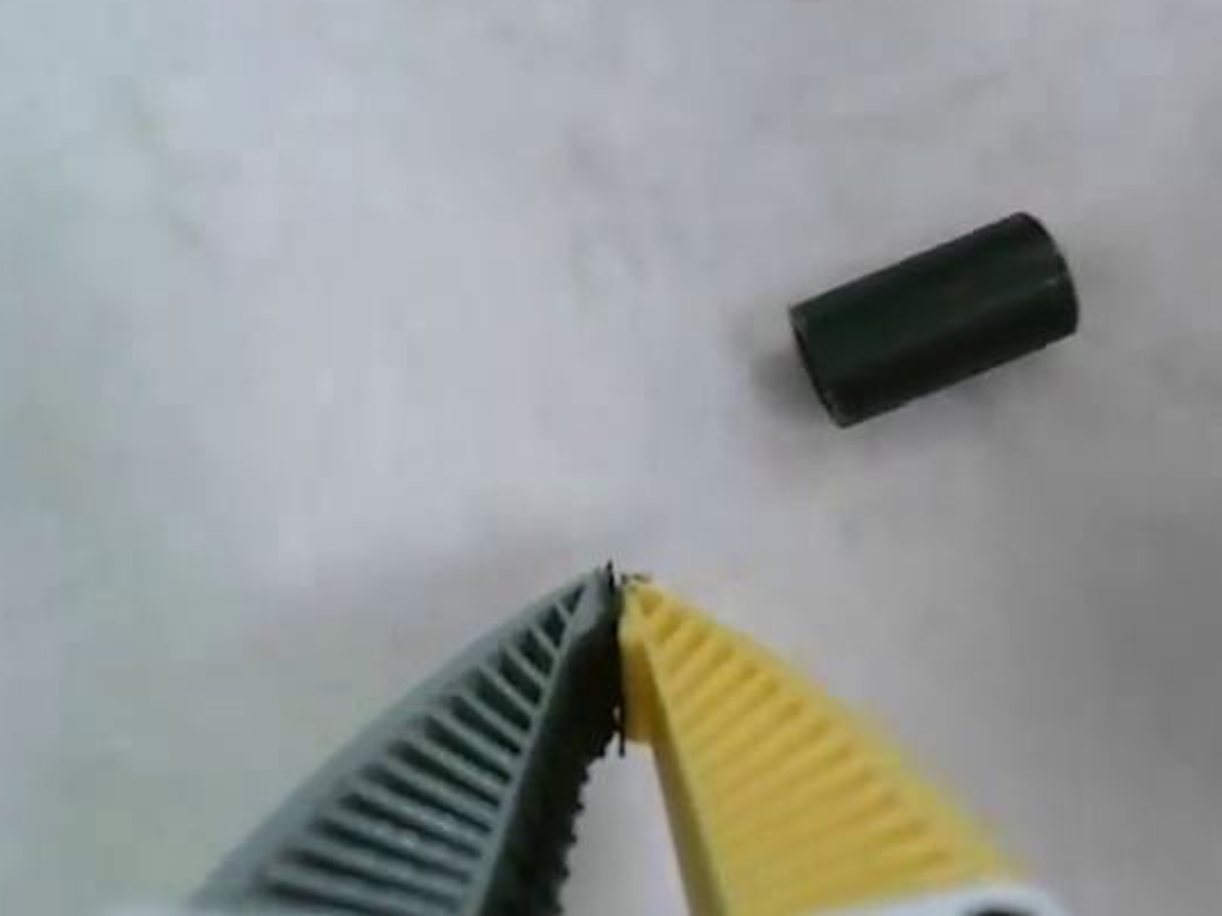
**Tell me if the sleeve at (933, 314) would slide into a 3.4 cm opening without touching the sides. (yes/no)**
yes

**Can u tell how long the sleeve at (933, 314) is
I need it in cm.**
3.6 cm

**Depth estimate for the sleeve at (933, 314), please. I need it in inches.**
5.2 in

